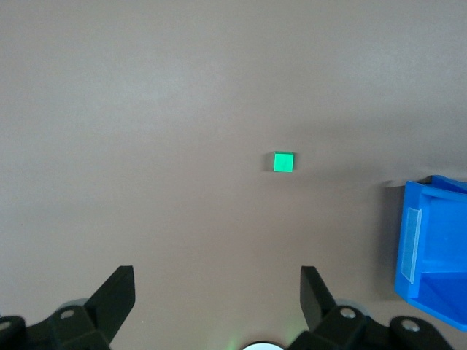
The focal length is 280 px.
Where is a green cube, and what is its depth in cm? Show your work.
Position in the image: (284, 161)
Edges: (273, 161), (294, 162)
Size in pixels = sqrt((294 - 273)^2 + (162 - 161)^2) = 21 px
Actual size: about 4.1 cm
Distance from the camera = focal length * actual size / size in pixels = 280 * 4.1 / 21 = 54.7 cm
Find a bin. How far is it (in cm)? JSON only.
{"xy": [430, 248], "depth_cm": 60.1}
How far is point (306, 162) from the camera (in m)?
0.579
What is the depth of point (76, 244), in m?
0.660
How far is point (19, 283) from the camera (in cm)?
69.7
